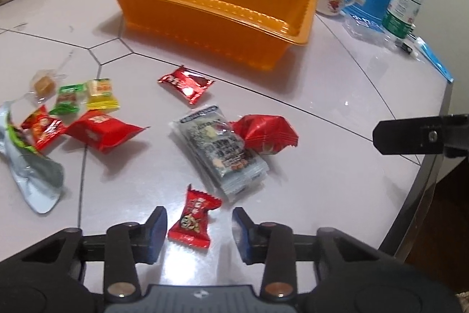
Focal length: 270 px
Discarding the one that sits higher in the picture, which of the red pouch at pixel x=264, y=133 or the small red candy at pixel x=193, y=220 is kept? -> the small red candy
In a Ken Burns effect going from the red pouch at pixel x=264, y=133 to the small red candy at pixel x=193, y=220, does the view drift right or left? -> left
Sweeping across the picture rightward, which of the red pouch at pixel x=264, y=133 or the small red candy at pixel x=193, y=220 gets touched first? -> the small red candy
